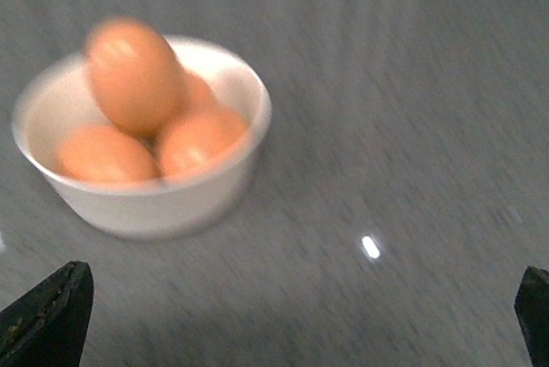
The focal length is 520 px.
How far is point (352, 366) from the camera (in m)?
0.204
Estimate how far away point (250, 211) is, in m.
0.265
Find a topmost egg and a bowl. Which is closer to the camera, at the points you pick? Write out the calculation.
Topmost egg: at (135, 73), depth ~ 22.7 cm
Bowl: at (57, 104), depth ~ 26.6 cm
Comparison: 22.7 < 26.6
Closer: topmost egg
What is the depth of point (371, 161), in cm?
29.3
